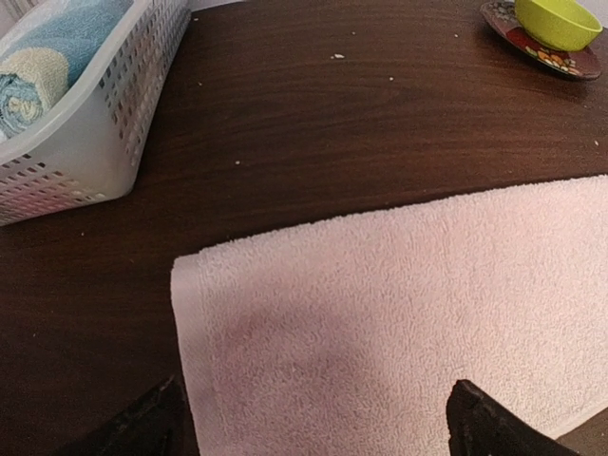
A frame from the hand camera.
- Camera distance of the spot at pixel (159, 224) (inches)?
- 7.7 in
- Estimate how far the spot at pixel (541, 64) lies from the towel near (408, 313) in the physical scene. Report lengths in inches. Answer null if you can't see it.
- 12.4 in
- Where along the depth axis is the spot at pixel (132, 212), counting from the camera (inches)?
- 7.9 in
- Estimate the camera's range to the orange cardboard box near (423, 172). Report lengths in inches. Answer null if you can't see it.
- null
